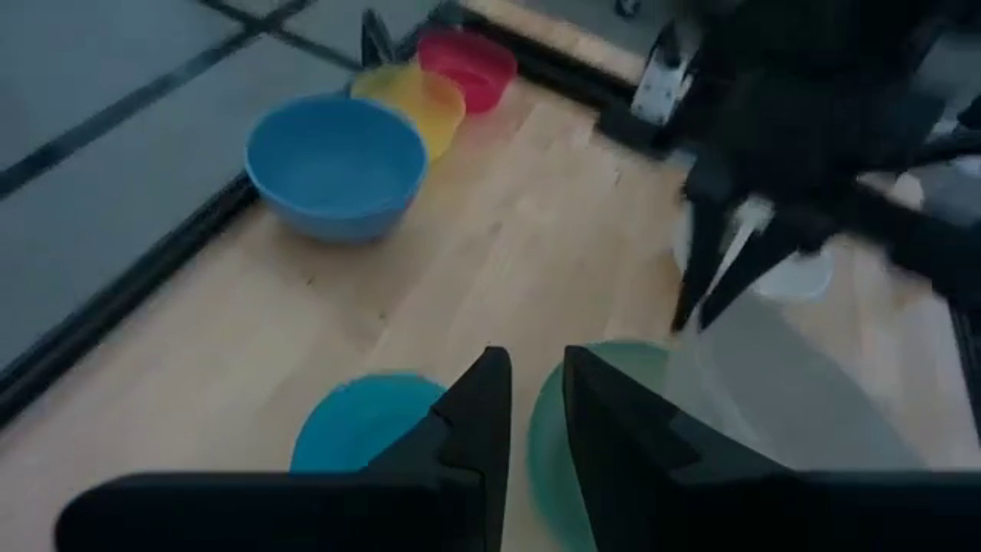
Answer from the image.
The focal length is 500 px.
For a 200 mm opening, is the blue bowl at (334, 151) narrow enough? yes
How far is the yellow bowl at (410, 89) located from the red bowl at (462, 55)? ~108 mm
